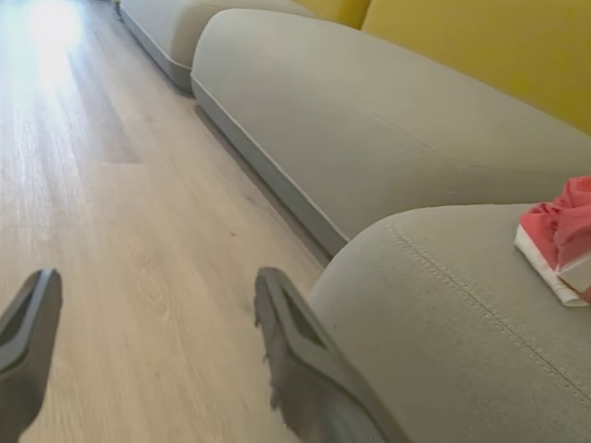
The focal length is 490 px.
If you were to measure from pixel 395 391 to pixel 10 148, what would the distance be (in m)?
1.08

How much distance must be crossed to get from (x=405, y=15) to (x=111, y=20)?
1.67 m

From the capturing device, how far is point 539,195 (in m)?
0.93

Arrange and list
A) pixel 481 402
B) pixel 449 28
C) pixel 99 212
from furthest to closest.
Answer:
pixel 449 28, pixel 99 212, pixel 481 402

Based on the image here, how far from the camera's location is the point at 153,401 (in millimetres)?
659

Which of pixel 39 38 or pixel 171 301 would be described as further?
pixel 39 38

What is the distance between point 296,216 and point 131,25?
1688 millimetres

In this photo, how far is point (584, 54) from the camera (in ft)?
4.13

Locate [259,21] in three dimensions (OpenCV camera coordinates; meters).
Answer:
(-0.107, -0.591, 1.464)

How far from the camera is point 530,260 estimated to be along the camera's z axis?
1.710ft

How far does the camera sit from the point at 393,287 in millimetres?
539

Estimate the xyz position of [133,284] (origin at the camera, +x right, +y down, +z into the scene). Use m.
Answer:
(-0.289, 0.114, 0.846)

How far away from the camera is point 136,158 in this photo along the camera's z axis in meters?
1.27

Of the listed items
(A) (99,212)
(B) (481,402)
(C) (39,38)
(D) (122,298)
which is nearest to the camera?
(B) (481,402)

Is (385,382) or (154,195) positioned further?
(154,195)

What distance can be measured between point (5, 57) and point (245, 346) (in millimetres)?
1562

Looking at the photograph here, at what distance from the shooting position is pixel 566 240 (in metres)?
0.48

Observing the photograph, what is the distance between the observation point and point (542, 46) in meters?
1.34

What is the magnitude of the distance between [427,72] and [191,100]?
2.849ft

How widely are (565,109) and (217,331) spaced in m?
0.97

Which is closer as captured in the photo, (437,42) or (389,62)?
(389,62)

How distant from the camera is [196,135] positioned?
4.989 feet

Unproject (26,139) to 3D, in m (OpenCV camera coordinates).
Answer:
(-0.710, -0.223, 1.189)
